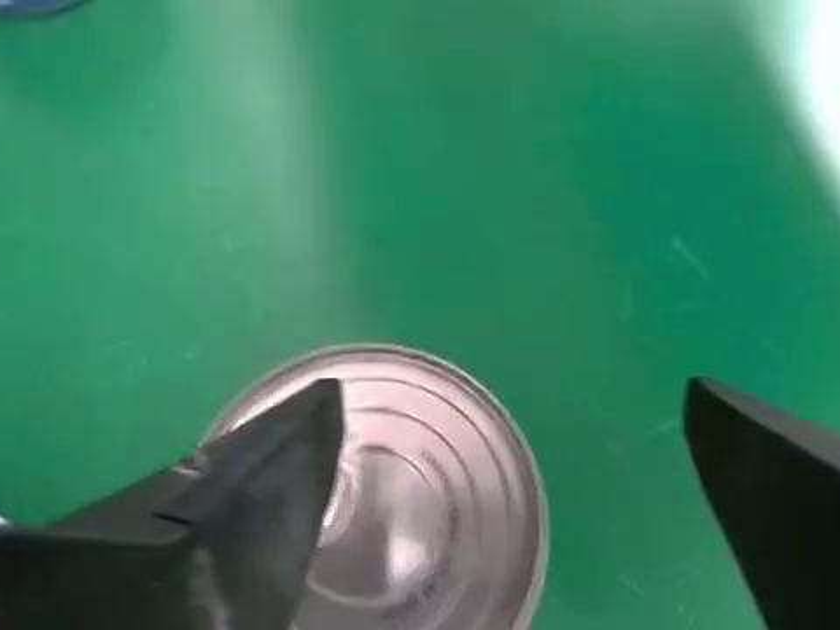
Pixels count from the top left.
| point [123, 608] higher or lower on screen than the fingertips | lower |
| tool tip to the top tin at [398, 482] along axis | 41 mm |
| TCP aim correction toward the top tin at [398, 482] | left: 32 mm, then down: 48 mm |
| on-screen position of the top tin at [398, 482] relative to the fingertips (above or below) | below |
